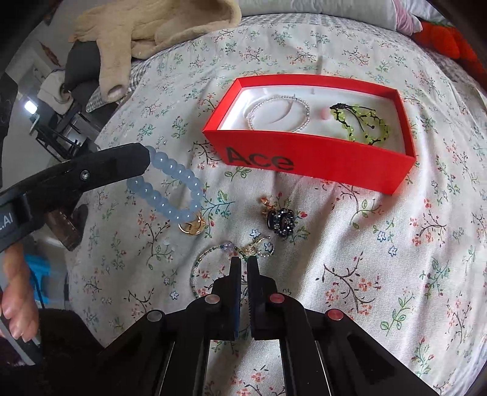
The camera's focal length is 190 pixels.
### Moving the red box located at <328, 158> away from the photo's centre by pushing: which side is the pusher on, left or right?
left

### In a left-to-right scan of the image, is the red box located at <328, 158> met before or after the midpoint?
after

